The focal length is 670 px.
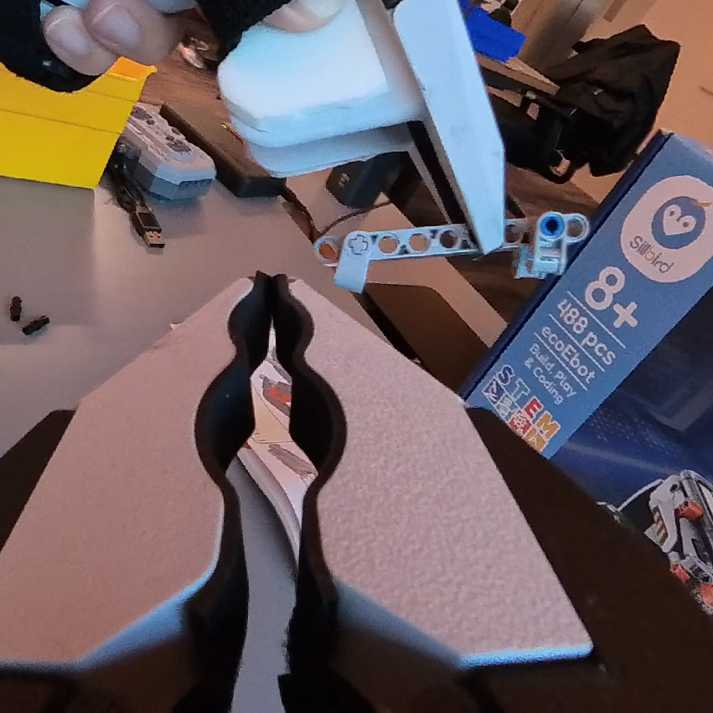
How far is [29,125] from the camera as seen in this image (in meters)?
0.409

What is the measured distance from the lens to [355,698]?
274 millimetres

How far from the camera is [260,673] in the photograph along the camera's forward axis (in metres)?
0.269

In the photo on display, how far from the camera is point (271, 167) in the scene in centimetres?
19.6

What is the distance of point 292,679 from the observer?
0.272 meters

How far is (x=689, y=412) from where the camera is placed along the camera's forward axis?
11.93 inches
